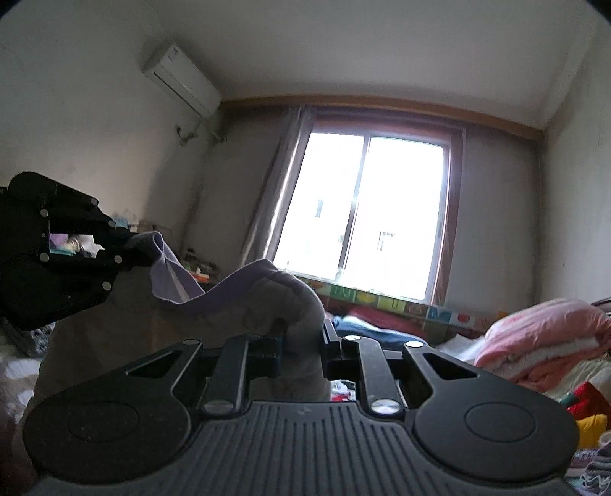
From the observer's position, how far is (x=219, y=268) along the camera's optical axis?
2210 mm

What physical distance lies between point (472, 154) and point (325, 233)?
4.362 ft

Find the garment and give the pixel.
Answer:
[244, 305]

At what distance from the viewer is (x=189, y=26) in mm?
1486

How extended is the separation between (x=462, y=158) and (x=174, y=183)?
7.795 ft

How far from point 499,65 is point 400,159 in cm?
112.9

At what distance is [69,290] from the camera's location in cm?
15.2

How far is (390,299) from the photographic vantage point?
177.3 cm

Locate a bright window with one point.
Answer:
(362,217)

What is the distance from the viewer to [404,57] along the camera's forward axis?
1491 mm

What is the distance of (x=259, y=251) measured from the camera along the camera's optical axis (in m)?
2.046

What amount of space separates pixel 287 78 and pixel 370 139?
86.0 centimetres

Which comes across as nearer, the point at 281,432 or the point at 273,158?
the point at 281,432

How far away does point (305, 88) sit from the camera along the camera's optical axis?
2.097 metres

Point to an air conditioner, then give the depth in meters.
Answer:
[183, 84], 1.841 meters

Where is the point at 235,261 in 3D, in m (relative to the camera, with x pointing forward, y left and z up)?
(2.156, 0.518, -0.028)

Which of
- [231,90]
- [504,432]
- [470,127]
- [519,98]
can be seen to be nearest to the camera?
[504,432]

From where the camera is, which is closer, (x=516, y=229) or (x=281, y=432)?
(x=281, y=432)

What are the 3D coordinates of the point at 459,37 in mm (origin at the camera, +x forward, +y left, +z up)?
(1154, -972, 1368)

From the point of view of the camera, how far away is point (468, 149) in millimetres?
1816

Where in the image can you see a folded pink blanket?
[546,343]
